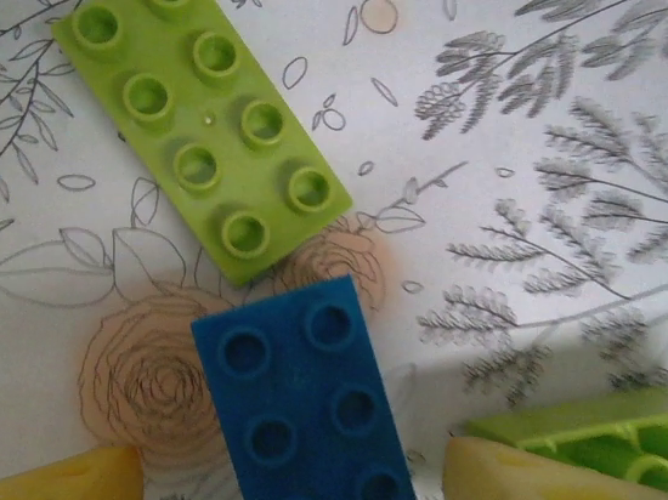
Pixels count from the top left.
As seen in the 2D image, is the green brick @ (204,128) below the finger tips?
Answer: no
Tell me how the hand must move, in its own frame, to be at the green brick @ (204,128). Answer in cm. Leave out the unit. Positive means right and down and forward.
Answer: -2, -6, 3
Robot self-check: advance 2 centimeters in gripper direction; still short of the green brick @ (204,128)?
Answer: yes
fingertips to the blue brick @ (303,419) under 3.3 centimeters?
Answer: yes
